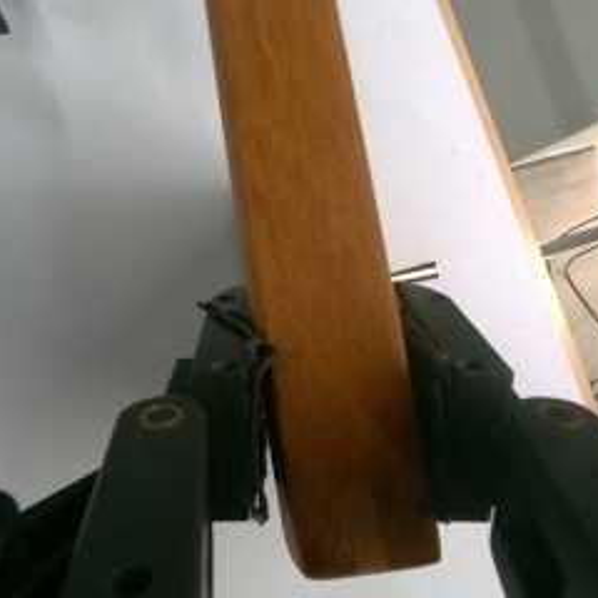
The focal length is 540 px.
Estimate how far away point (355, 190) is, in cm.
9.3
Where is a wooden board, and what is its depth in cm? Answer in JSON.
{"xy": [345, 442], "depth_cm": 8.5}
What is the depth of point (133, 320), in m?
0.20
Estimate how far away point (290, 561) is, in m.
0.21
